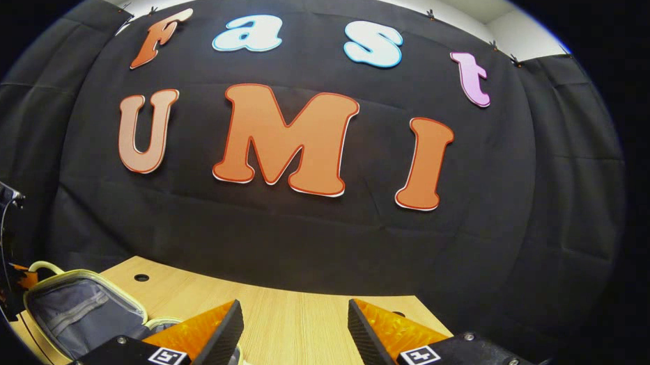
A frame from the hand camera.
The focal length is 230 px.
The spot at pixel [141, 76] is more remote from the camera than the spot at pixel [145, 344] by 0.44 m.
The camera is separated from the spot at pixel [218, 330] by 0.08 m.
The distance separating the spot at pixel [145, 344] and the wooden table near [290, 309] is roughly 0.59 m.
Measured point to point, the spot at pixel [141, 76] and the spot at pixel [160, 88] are 0.14 m apart.
